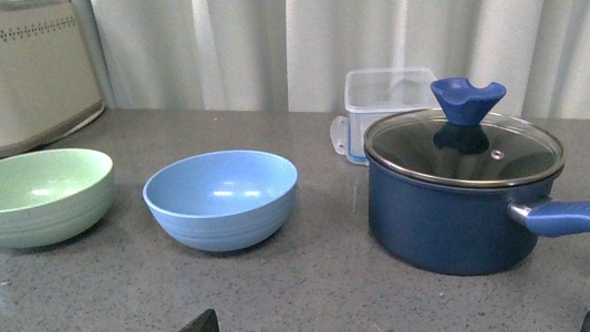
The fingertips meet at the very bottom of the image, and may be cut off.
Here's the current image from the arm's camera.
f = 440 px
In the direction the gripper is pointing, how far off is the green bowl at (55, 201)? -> around 24.7 cm
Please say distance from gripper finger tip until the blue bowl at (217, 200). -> around 37.9 cm
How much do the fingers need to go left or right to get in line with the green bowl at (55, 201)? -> left: 25.8 cm
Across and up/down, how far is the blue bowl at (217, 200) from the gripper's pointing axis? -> left: 14.8 cm / down: 13.4 cm
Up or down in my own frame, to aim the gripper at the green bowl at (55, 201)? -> down
